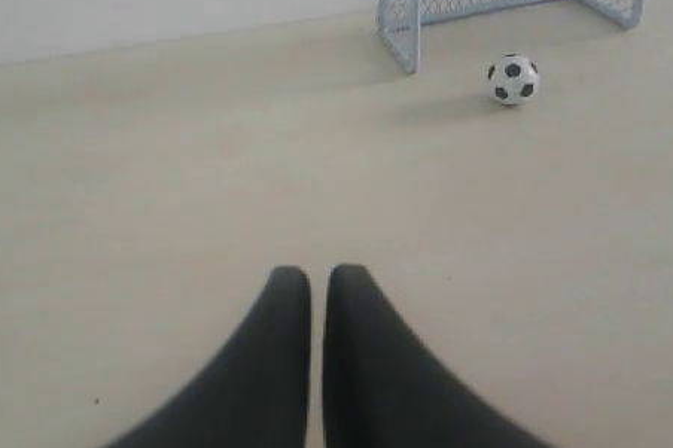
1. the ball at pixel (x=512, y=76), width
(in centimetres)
3.5 centimetres.
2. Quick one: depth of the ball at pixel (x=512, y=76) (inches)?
20.6 inches.
